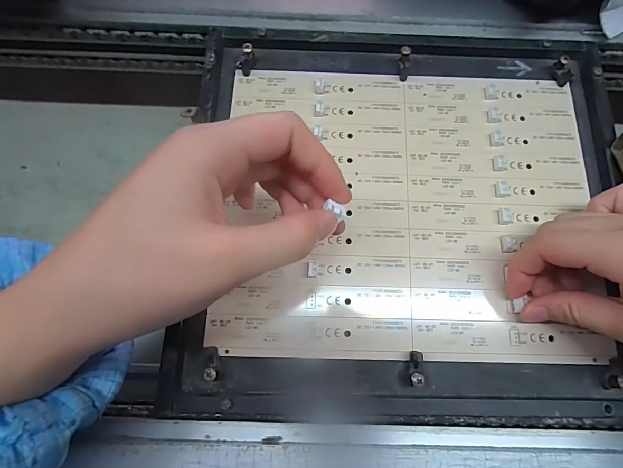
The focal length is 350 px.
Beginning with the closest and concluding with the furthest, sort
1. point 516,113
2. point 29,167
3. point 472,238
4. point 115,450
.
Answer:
point 115,450, point 472,238, point 516,113, point 29,167

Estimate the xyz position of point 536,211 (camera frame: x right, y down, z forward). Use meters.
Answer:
(0.159, -0.016, 0.236)

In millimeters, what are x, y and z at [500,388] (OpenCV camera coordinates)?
(117, 95, 206)

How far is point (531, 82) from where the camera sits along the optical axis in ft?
0.870

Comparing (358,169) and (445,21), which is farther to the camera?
(445,21)

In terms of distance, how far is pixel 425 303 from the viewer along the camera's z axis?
222mm

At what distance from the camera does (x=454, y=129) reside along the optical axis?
256 millimetres

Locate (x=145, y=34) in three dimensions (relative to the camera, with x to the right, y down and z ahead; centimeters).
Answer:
(-13.3, -16.2, 29.7)

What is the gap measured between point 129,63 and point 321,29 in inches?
6.89

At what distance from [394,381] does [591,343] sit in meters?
0.130

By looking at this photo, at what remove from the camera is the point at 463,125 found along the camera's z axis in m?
0.257

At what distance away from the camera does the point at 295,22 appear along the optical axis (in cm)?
27.9

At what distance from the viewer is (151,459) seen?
0.194m

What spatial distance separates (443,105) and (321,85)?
0.094 metres

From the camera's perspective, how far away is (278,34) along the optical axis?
274 millimetres

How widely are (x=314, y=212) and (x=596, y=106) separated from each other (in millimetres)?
244

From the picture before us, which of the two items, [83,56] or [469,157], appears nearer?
[469,157]

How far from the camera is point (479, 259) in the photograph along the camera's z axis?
0.229 m

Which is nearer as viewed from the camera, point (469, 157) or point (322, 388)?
point (322, 388)

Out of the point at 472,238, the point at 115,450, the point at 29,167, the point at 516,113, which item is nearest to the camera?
the point at 115,450

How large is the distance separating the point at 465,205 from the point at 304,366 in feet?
0.504

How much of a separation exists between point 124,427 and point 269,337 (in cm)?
9.1

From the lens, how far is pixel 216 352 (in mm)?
217
